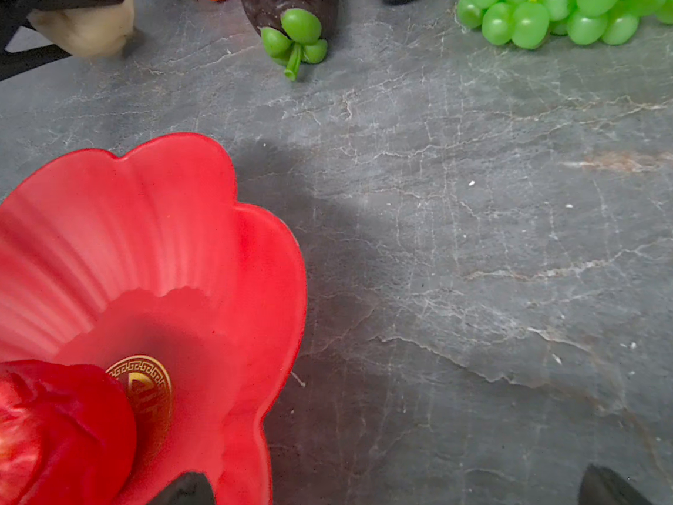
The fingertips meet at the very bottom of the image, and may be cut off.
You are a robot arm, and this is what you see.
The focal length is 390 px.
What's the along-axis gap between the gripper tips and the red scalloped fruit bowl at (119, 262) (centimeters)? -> 14.4 cm
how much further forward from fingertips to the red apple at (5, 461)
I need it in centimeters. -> 3.3 cm
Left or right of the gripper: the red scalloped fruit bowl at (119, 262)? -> left
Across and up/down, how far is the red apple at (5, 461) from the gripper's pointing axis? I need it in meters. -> left 0.133 m; down 0.031 m
